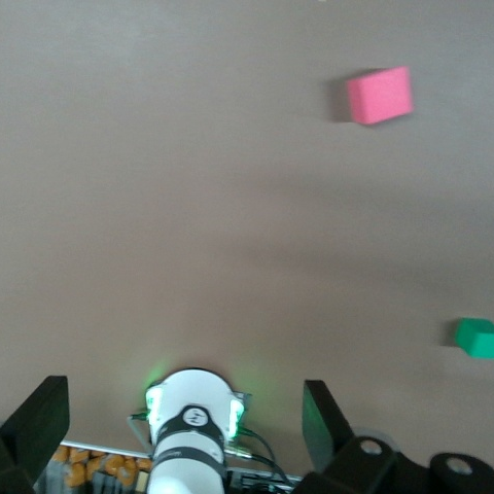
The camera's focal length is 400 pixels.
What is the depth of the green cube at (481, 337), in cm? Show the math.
True size ~ 6.9 cm
Opposite edges: (479, 358), (483, 319)
Size in the image = sqrt((483 - 479)**2 + (358 - 319)**2) = 39 px
Distance = focal length * true size / size in the image = 400 * 6.9 / 39 = 70.8 cm
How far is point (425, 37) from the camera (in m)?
0.551
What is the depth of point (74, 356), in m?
0.762
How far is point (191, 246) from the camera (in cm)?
67.3
